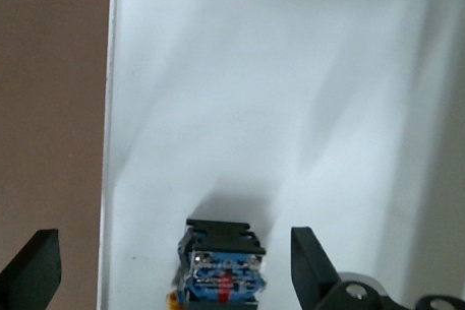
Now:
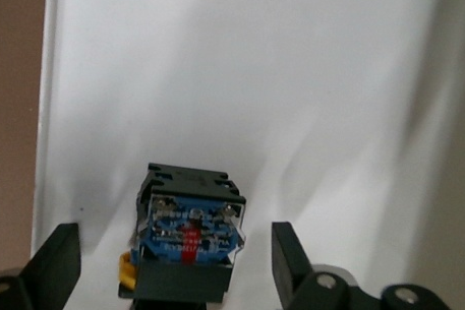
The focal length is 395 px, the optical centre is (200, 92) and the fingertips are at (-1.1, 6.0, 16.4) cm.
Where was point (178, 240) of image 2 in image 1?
[214, 285]
